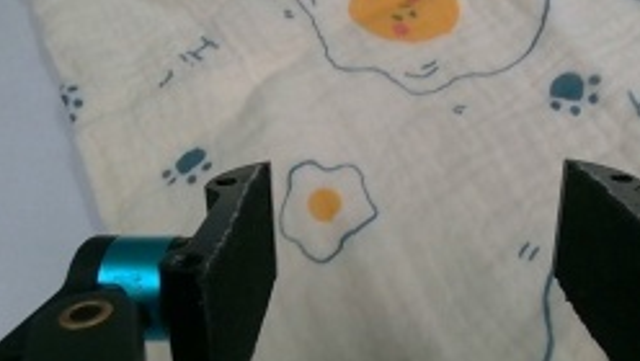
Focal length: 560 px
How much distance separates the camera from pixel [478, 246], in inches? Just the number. 5.8
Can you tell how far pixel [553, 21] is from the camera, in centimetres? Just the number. 17.9
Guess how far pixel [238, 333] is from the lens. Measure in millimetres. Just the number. 80
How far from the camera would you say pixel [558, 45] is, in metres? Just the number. 0.174
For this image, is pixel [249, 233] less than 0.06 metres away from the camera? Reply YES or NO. NO.
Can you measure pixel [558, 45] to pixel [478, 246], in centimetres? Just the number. 7.5
